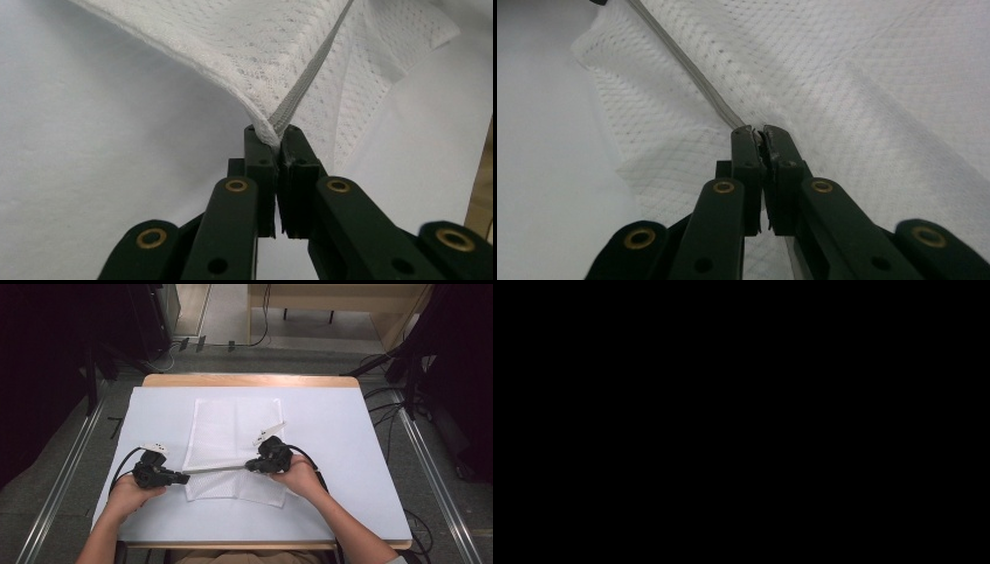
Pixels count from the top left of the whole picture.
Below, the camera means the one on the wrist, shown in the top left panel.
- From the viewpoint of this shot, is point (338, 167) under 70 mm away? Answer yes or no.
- no
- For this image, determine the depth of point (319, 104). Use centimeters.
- approx. 15.0 cm
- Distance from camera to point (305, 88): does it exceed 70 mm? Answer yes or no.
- yes
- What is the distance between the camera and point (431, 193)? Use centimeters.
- approx. 17.4 cm
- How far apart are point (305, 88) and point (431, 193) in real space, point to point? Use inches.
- approx. 4.8 in
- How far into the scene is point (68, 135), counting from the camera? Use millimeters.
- approx. 103 mm
